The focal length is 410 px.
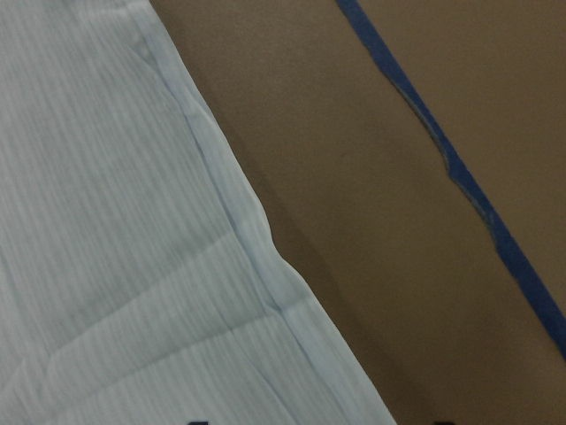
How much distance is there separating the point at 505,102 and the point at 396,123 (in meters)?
0.05

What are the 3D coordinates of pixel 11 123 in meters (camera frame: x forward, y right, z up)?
(0.217, -0.146, 0.047)

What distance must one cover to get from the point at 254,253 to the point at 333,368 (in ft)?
0.20

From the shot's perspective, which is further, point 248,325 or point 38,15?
point 38,15

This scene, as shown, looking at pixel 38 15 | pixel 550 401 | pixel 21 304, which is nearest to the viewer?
pixel 550 401

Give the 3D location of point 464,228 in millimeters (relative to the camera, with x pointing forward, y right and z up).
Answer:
(185, 82, -8)

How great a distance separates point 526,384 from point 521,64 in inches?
5.76

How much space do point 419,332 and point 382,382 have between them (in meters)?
0.03

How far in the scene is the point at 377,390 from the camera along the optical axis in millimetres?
178

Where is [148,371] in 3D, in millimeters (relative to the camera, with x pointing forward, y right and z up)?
(188, -63, -74)

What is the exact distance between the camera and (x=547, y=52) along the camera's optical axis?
196 millimetres

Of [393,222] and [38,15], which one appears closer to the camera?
[393,222]

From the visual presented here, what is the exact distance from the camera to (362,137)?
0.20 m

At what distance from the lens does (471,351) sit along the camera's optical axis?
176mm

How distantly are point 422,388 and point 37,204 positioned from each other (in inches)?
7.98

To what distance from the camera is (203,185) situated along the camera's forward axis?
0.20m

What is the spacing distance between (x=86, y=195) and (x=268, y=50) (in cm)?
11.8

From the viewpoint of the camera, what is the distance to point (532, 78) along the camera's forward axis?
194mm

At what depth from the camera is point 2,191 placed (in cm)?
21.0

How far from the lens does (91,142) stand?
211mm

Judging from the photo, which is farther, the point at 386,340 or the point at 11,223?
the point at 11,223

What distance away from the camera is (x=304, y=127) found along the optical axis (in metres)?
0.20

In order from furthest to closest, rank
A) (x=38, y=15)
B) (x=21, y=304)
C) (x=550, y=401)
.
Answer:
(x=38, y=15)
(x=21, y=304)
(x=550, y=401)
